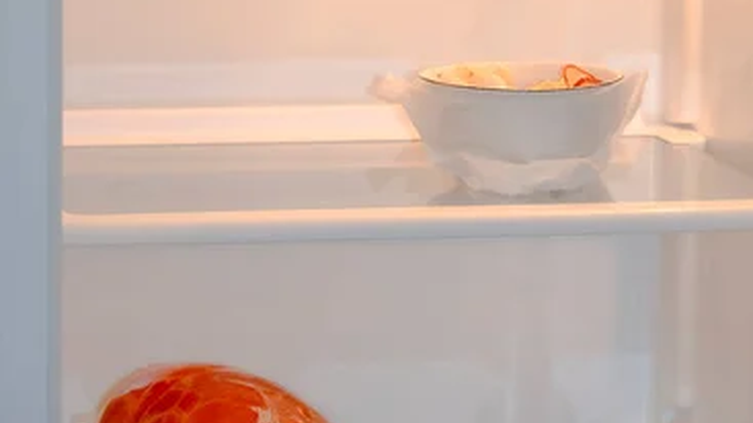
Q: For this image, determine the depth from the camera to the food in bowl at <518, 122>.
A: About 1.706 metres.
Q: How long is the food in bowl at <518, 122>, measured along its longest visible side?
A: About 0.154 metres.
